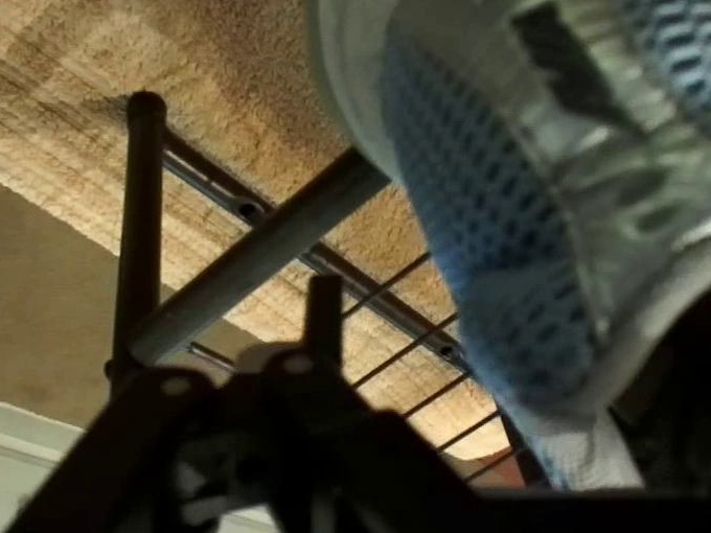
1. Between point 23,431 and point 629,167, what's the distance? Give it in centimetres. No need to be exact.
176 cm
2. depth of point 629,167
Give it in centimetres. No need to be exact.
10 cm
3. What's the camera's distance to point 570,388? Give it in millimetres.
100 mm
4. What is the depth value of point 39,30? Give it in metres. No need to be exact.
0.30 m
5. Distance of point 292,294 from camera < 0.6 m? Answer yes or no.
yes
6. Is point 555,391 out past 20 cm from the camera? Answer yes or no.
no
